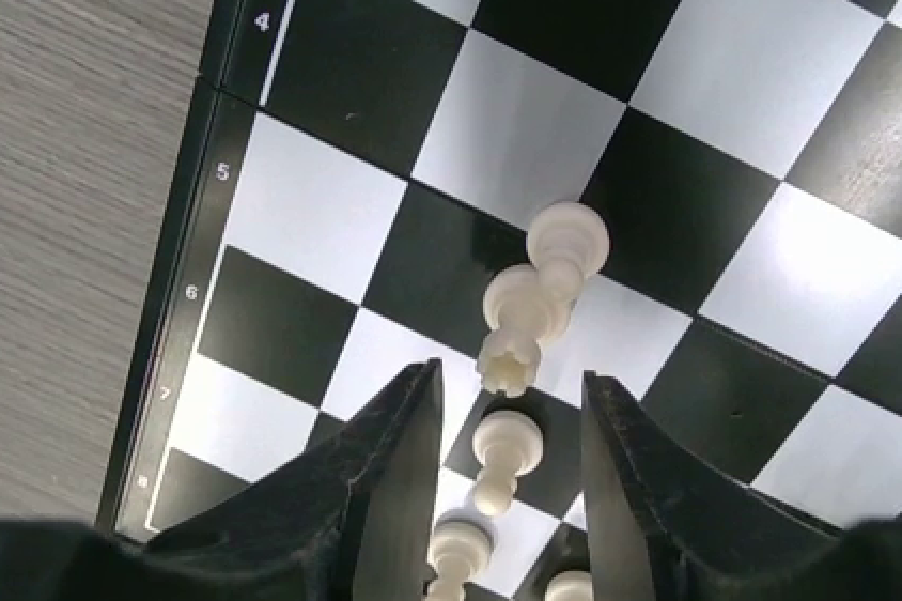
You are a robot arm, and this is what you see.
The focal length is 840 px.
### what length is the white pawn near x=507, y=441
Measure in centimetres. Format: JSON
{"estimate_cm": 2}

